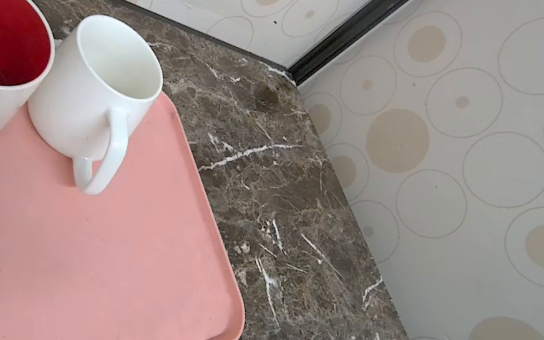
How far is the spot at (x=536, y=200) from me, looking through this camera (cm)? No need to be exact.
approx. 67 cm
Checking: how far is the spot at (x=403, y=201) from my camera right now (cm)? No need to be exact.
approx. 77 cm
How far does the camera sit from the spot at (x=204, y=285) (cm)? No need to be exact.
approx. 40 cm
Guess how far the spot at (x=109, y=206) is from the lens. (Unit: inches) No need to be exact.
approx. 14 in
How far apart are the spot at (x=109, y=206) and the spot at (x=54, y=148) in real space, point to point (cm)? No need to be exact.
approx. 7 cm
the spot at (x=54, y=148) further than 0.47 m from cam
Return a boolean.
false
